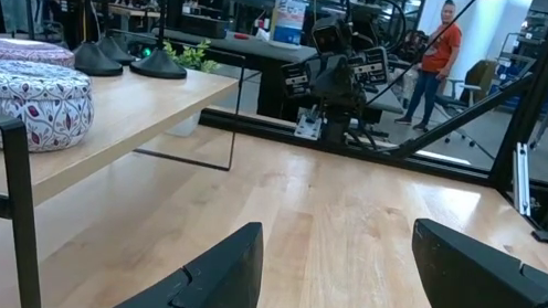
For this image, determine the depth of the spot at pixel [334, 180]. 61.6 cm
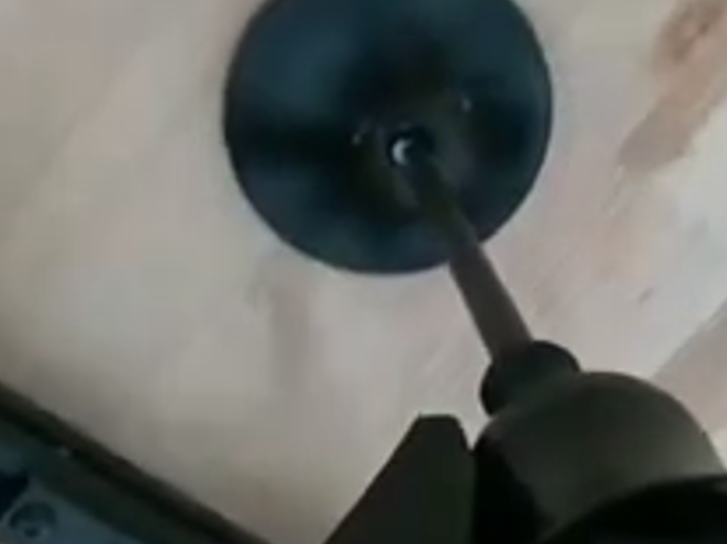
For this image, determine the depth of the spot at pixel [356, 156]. 24.1 cm
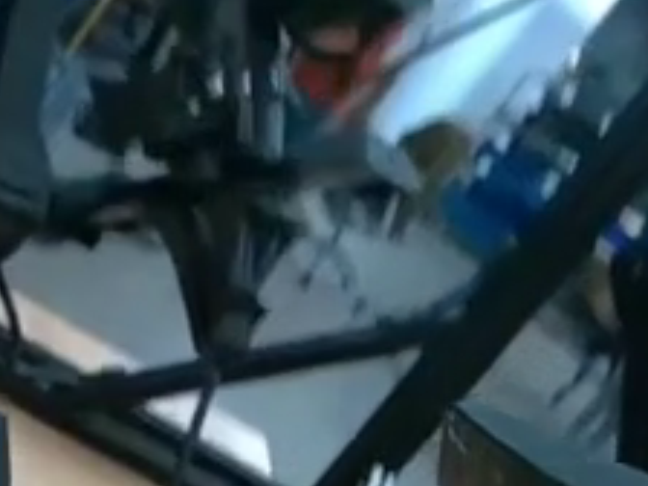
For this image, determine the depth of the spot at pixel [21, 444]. 62.7 cm
